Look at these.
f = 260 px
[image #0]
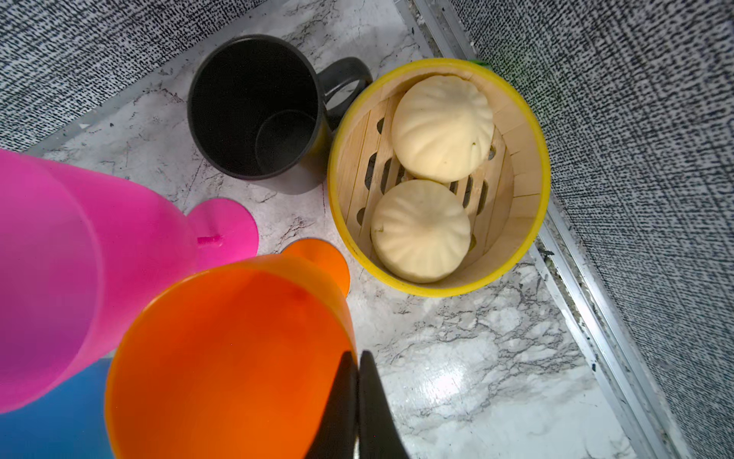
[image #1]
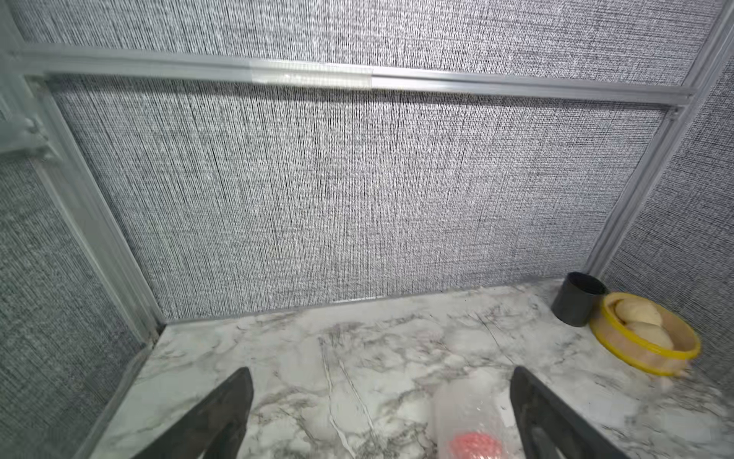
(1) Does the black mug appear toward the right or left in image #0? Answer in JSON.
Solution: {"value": "left"}
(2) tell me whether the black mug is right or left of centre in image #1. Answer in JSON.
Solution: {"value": "right"}
